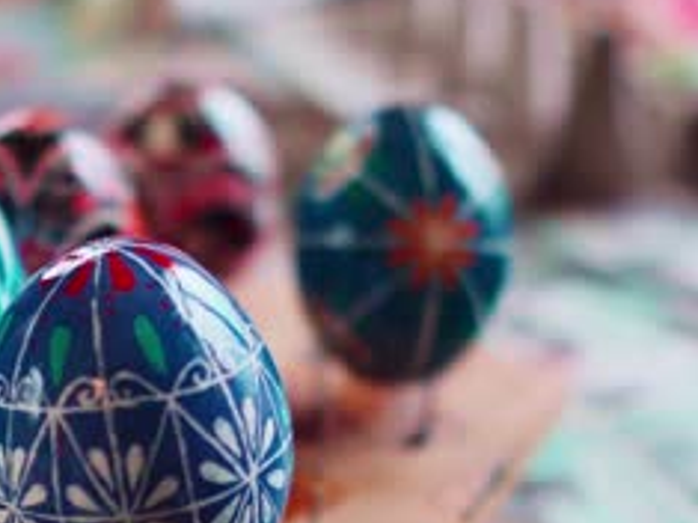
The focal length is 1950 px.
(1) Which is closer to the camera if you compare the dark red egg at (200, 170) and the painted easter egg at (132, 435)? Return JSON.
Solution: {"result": "painted easter egg"}
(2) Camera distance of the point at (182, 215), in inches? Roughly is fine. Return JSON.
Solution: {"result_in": 16}
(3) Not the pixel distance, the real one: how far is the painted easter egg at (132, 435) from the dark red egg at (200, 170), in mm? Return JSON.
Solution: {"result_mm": 114}
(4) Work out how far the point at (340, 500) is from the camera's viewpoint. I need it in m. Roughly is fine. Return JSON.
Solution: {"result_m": 0.38}
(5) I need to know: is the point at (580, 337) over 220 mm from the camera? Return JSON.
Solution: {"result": true}
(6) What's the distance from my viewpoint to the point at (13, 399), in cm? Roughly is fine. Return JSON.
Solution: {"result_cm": 31}
